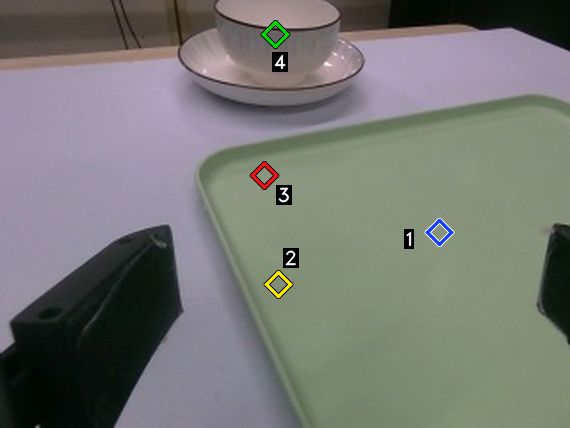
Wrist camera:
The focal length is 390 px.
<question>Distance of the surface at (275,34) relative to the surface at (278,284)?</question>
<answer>About 21.3 centimeters.</answer>
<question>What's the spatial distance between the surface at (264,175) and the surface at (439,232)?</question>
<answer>About 12.4 centimeters.</answer>
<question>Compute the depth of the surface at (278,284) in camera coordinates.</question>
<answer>About 20.6 centimeters.</answer>
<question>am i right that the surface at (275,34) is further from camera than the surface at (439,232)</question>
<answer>Yes.</answer>
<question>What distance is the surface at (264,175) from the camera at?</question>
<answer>About 27.6 centimeters.</answer>
